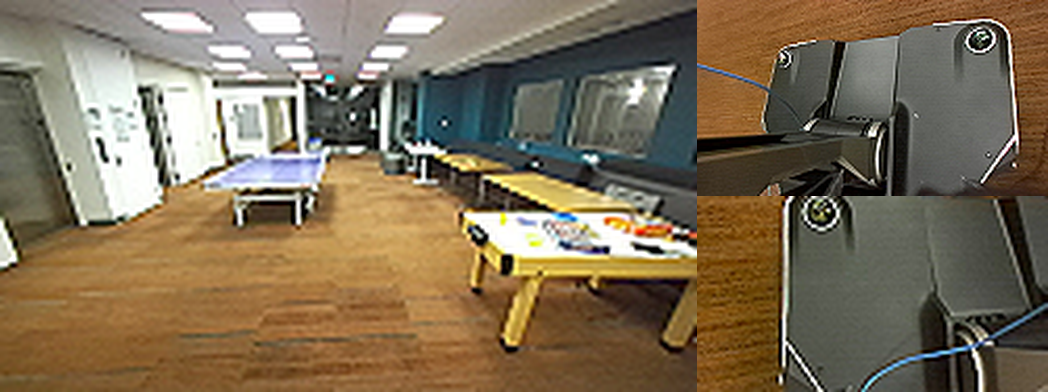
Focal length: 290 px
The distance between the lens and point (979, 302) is 49.4 cm.
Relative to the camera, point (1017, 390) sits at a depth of 31.6 cm.
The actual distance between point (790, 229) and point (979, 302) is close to 33.8 cm.
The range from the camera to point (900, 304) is 44.0 cm.
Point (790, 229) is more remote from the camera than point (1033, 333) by 7.8 cm.
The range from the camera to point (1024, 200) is 53.1 cm.
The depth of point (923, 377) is 40.6 cm.
